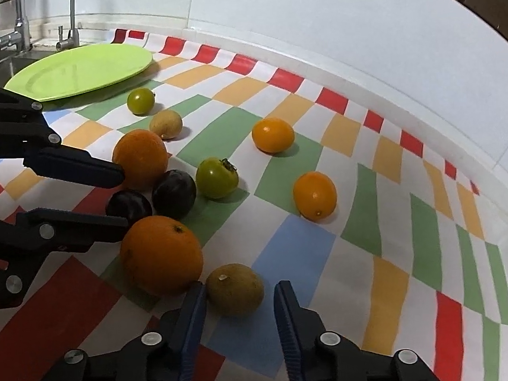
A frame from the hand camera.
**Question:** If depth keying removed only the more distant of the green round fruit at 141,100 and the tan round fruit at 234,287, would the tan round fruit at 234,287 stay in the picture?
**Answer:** yes

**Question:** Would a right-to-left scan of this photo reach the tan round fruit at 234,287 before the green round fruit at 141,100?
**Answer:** yes

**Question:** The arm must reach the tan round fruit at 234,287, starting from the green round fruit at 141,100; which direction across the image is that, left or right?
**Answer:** right

